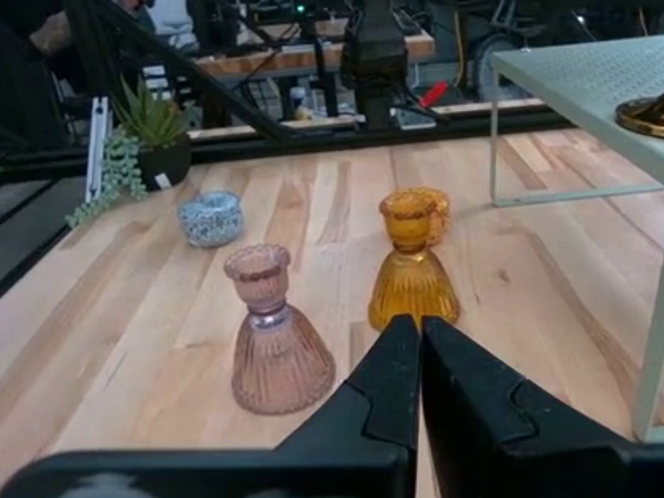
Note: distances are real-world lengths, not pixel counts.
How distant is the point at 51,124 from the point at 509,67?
73.4 cm

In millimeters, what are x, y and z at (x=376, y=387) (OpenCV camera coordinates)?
(6, 20, 72)

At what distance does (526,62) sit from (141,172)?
0.474 meters

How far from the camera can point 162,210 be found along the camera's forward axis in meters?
0.643

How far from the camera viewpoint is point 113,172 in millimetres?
659

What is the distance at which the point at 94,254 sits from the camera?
553 mm

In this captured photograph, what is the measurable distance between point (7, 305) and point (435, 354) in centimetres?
50.3

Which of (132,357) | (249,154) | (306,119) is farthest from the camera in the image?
(306,119)

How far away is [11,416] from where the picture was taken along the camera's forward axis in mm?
355

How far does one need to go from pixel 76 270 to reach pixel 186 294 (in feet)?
0.464

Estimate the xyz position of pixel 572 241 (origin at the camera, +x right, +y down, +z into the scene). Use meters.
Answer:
(0.219, -0.007, 0.451)

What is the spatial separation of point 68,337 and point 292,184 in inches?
12.65

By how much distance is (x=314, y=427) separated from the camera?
63 millimetres

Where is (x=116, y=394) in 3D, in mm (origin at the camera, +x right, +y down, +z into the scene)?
(-145, 98, 360)

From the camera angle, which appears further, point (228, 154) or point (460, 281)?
point (228, 154)

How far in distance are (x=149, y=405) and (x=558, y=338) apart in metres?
0.278

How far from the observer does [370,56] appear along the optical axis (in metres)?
0.670

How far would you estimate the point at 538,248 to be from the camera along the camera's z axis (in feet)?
1.478

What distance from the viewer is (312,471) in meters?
0.034

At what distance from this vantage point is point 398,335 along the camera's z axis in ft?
0.304

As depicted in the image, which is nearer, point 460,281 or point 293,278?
point 460,281

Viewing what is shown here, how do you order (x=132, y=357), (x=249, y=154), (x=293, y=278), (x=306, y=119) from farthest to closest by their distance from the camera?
1. (x=306, y=119)
2. (x=249, y=154)
3. (x=293, y=278)
4. (x=132, y=357)

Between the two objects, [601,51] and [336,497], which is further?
[601,51]
